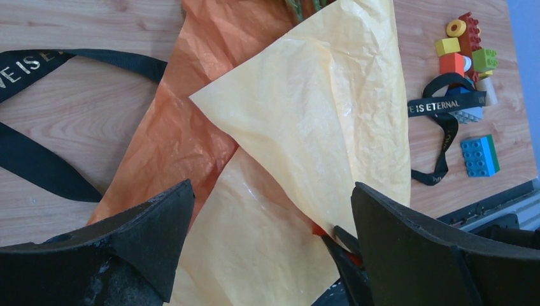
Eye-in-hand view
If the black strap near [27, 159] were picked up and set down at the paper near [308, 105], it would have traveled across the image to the right.
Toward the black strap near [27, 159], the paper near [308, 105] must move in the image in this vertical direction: down.
